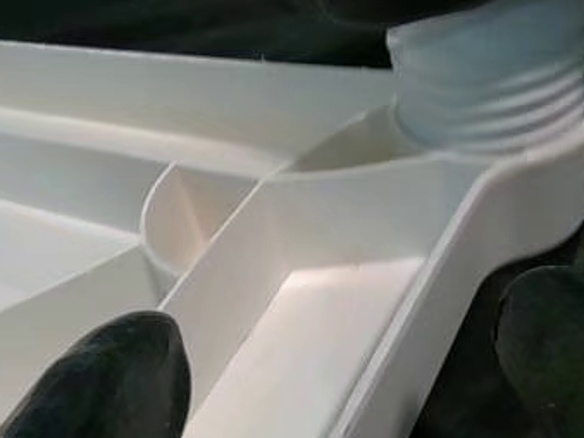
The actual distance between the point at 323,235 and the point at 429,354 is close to four centimetres.
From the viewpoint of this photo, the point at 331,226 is seventeen centimetres away.
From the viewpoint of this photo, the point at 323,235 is seventeen centimetres away.
